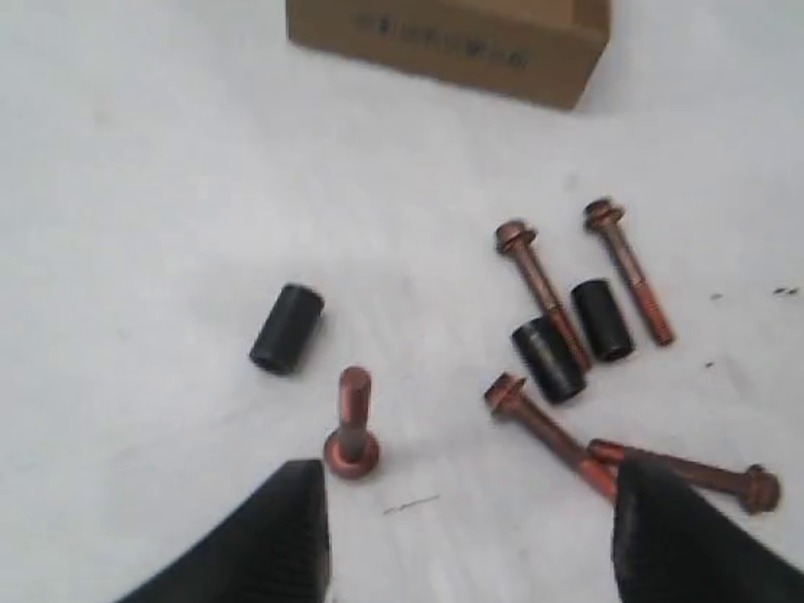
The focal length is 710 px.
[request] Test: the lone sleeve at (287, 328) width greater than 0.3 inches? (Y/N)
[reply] Y
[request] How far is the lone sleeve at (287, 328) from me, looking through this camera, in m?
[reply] The camera is 0.268 meters from the lone sleeve at (287, 328).
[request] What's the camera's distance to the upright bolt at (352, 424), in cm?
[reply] The depth is 22.9 centimeters.
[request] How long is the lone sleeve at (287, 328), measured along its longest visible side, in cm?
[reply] I'd put the lone sleeve at (287, 328) at 3.6 centimeters.
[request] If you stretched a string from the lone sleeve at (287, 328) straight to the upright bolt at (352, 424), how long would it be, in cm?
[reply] Around 5.8 centimeters.
